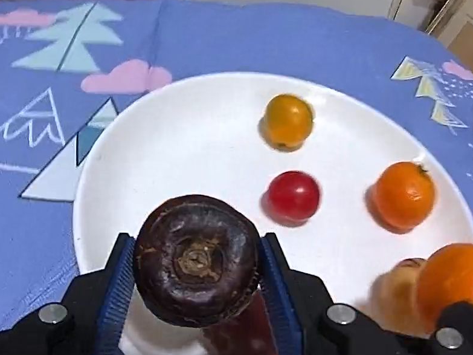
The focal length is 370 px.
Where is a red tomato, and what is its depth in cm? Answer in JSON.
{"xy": [293, 192], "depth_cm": 21.2}
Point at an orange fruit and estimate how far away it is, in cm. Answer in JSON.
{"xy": [404, 192], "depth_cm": 21.3}
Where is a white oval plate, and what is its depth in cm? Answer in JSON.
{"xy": [189, 137], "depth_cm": 26.0}
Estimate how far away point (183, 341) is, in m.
0.15
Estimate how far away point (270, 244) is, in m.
0.11
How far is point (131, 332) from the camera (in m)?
0.14
